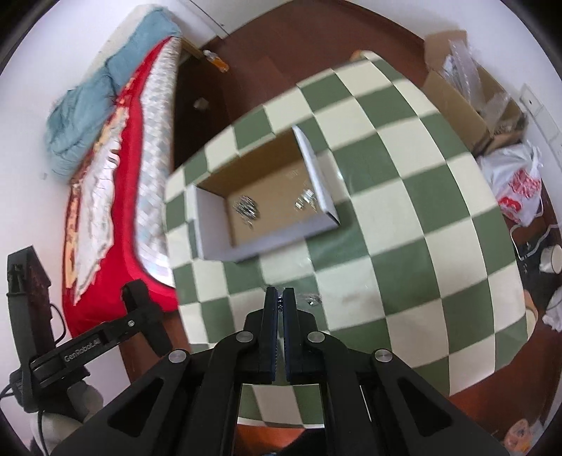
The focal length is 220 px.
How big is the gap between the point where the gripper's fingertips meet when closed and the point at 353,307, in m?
0.16

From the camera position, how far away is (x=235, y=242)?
0.35 m

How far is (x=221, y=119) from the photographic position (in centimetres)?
107.4

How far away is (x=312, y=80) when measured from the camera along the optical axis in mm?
321

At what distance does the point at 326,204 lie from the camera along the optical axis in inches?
8.76

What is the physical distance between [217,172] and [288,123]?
0.15m

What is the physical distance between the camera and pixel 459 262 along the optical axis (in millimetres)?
196

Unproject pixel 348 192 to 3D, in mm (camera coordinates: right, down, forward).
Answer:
(92, -61, 275)

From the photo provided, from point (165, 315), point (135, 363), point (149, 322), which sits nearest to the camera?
point (149, 322)

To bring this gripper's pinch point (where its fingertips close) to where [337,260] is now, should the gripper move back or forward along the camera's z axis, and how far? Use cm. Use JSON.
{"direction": "forward", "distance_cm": 14.2}

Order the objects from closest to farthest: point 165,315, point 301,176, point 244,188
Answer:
point 301,176 → point 244,188 → point 165,315

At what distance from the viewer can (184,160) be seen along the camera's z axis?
1155 millimetres

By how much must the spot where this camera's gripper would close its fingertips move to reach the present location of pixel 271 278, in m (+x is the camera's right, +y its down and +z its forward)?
(-0.013, 0.022, 0.181)

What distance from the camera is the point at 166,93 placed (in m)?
0.68

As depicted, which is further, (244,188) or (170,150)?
(170,150)

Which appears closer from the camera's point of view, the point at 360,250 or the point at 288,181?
the point at 360,250

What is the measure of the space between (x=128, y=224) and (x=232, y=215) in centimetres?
32.4

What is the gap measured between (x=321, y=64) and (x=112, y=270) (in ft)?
4.12

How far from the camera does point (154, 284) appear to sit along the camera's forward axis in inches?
18.04

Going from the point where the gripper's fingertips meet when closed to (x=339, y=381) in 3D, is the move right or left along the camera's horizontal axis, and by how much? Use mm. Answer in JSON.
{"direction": "right", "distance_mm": 17}

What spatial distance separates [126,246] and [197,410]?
1.758 feet

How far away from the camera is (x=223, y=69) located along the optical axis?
116.1cm

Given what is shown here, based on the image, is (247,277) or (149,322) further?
(247,277)

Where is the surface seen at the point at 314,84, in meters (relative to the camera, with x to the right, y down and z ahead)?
(0.063, -0.281, 0.319)

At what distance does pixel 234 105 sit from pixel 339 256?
115.3cm

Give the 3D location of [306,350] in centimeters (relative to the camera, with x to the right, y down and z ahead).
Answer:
(1.0, 4.3, 7.4)

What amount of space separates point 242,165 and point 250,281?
17.5cm
